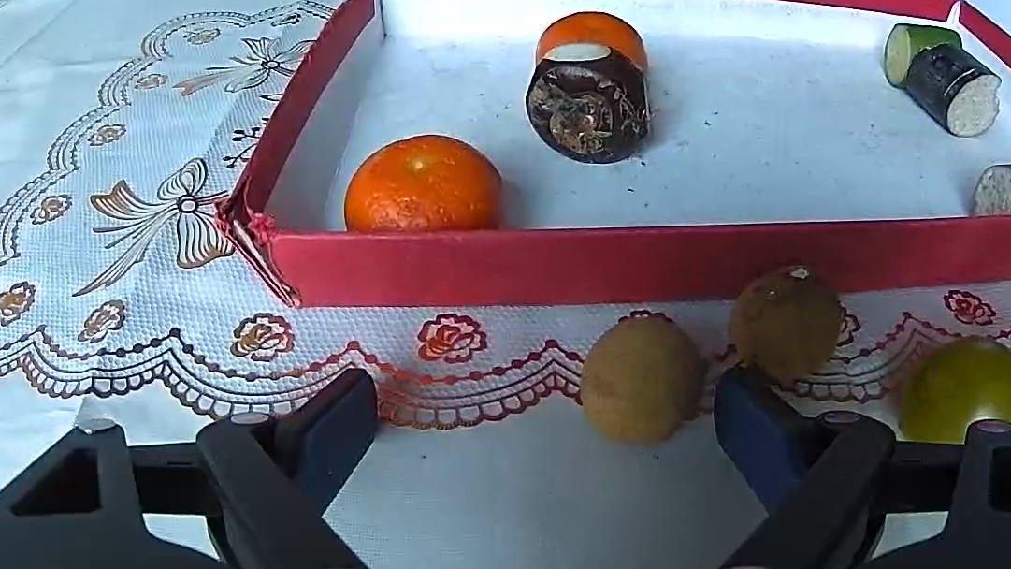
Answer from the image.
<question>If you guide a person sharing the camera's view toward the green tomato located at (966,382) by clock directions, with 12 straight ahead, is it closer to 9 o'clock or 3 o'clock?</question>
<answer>3 o'clock</answer>
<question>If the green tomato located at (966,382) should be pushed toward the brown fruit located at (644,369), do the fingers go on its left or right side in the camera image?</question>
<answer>right</answer>
